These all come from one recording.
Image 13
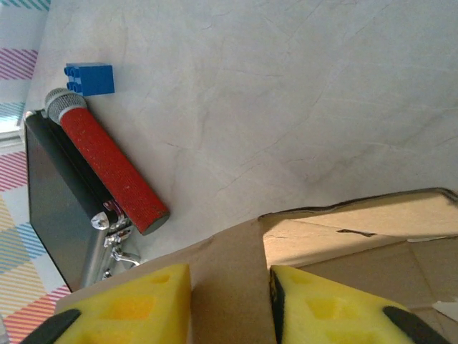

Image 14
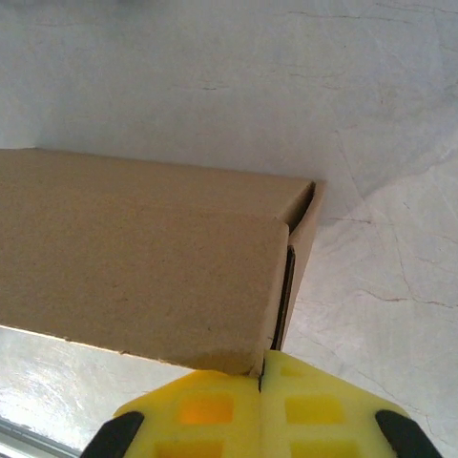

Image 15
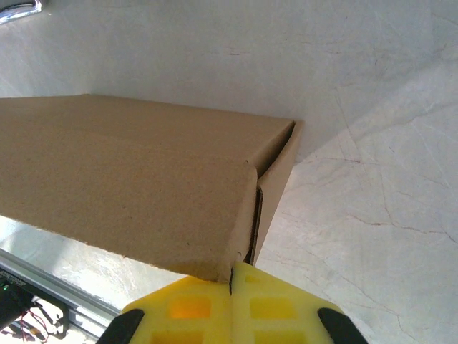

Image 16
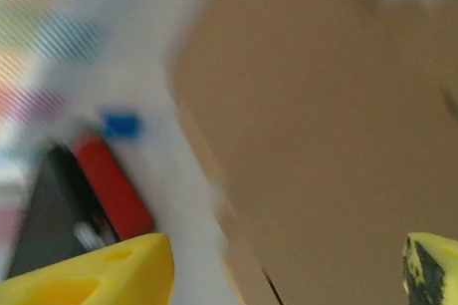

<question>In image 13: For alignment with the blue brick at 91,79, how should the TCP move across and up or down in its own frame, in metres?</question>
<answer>left by 0.153 meters, up by 0.029 meters</answer>
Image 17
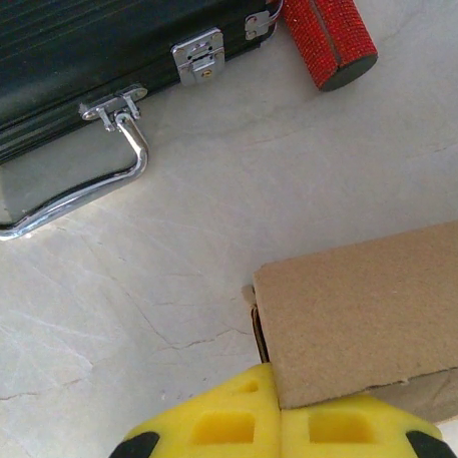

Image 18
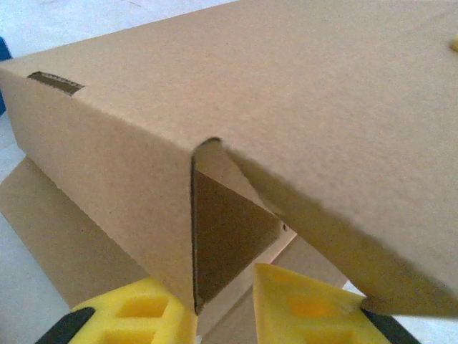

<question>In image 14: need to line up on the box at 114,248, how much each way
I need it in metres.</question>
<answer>left by 0.043 meters, up by 0.018 meters</answer>
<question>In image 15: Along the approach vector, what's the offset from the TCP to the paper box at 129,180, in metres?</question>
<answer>0.020 meters</answer>
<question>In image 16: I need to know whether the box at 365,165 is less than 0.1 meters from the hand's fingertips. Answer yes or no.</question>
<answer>no</answer>
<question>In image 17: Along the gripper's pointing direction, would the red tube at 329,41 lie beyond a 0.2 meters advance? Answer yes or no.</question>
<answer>no</answer>
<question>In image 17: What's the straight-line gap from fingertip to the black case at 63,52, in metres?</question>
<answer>0.170 meters</answer>
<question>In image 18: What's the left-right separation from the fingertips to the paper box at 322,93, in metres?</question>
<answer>right by 0.020 meters</answer>
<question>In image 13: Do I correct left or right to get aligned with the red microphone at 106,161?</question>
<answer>left</answer>
